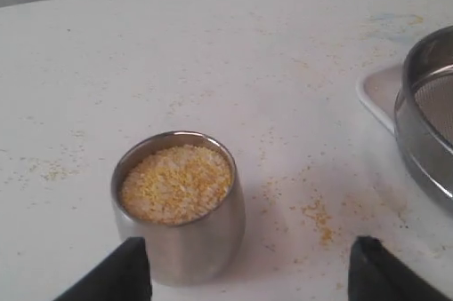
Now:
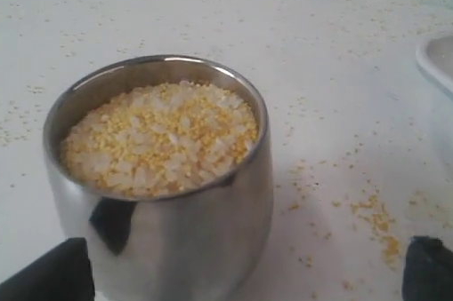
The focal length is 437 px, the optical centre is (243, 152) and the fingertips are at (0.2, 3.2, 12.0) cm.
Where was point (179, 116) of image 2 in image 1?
[185, 173]
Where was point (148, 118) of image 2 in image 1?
[167, 175]
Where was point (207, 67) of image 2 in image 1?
[200, 137]
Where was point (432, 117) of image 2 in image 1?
[364, 137]
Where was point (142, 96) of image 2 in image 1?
[162, 158]
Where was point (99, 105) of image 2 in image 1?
[136, 164]
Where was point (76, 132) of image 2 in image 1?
[127, 186]
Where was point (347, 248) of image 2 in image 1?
[298, 237]
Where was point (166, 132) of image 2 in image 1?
[179, 184]
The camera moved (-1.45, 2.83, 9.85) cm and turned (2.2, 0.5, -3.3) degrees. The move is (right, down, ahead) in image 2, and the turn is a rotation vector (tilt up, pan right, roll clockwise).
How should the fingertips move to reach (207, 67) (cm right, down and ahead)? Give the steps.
Same point in image 1: (200, 137)
Lens distortion: small
With the camera's turn undone = (200, 137) rotated by (-2.2, -0.5, 3.3) degrees = (197, 151)
Parallax in y = 151 - 67 = 84 px
Pixels from centre = 151 - 152 = -1 px
Depth = (focal length * move down - pixels from centre * move ahead) / parallax = (437 * 2.83 - (-1) * 9.85) / 84 = (1236.71 - (-9.85)) / 84 = 1246.56 / 84 = 14.8 cm
Right of the camera = (x - centre x) * depth / focal length = (207 - 243) * 14.8 / 437 = -1.2 cm
Down from the camera = (y - centre y) * depth / focal length = (67 - 152) * 14.8 / 437 = -2.9 cm
Offset = (right, down, depth) - fingertips = (-1.2, -2.9, 14.8) - (0.2, 3.2, 12.0) = (-1.4, -6.1, 2.8) cm
Between the fingers? no
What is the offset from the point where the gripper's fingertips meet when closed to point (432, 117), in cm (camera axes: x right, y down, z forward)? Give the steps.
Same point in image 1: (364, 137)
Lens distortion: small
With the camera's turn undone = (364, 137) rotated by (-2.2, -0.5, 3.3) degrees = (360, 161)
Parallax in x = 360 - 432 = -72 px
Pixels from centre = 360 - 243 = 117 px
Depth = (focal length * move right - pixels from centre * move ahead) / parallax = (437 * (-1.45) - 117 * 9.85) / (-72) = (-633.65 - 1152.45) / (-72) = -1786.1 / (-72) = 24.8 cm
Right of the camera = (x - centre x) * depth / focal length = (432 - 243) * 24.8 / 437 = 10.7 cm
Down from the camera = (y - centre y) * depth / focal length = (117 - 152) * 24.8 / 437 = -2.0 cm
Offset = (right, down, depth) - fingertips = (10.7, -2.0, 24.8) - (0.2, 3.2, 12.0) = (10.5, -5.2, 12.8) cm
Between the fingers? no
